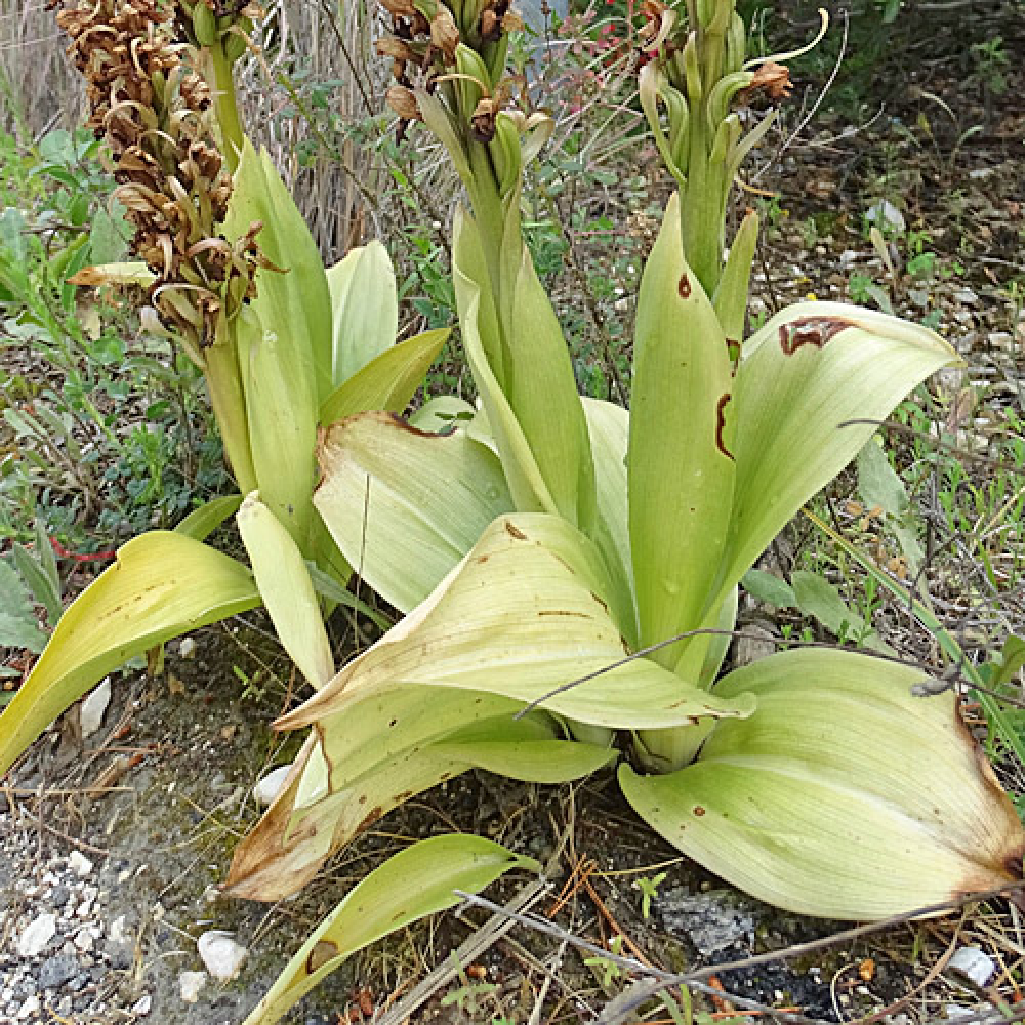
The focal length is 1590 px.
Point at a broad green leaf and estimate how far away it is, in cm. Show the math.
Position in the image: (677, 443)
Endpoints: (669, 665), (677, 201)
Apparent span = √((677 - 669)² + (665 - 201)²) = 464 px
Actual span ≈ 19.6 cm
Depth = focal length × actual span / apparent span = 1590 × 19.6 / 464 = 67.2 cm
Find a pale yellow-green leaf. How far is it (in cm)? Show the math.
Position in the image: (521, 638)
Endpoints: (349, 663), (751, 704)
Apparent span = √((751 - 349)² + (704 - 663)²) = 404 px
Actual span ≈ 15.9 cm
Depth = focal length × actual span / apparent span = 1590 × 15.9 / 404 = 62.6 cm
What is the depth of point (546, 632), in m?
0.629
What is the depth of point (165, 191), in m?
0.718
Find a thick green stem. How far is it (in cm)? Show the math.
Position in the image: (702, 212)
Endpoints: (698, 111), (706, 294)
Apparent span = √((706 - 698)² + (294 - 111)²) = 183 px
Actual span ≈ 7.6 cm
Depth = focal length × actual span / apparent span = 1590 × 7.6 / 183 = 66.0 cm
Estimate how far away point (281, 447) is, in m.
0.808
